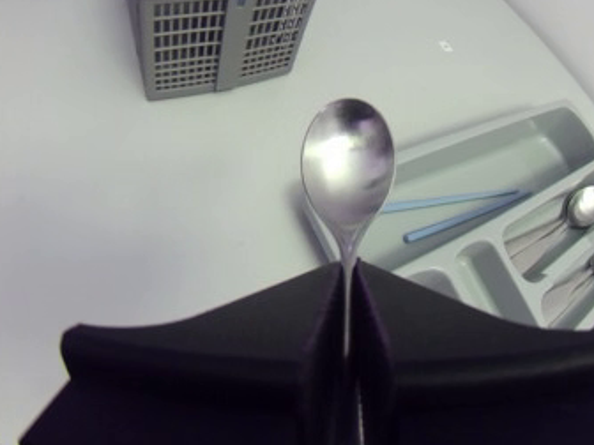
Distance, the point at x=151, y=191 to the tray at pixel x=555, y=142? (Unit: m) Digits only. 0.451
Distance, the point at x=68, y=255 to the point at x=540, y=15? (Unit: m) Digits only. 0.764
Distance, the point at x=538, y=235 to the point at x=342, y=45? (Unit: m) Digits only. 0.295
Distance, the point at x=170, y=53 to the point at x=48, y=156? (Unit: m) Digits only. 0.133
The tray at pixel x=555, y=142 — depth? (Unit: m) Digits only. 0.414
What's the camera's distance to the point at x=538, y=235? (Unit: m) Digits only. 0.350
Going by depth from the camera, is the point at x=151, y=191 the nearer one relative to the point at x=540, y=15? yes
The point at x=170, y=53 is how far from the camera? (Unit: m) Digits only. 0.282
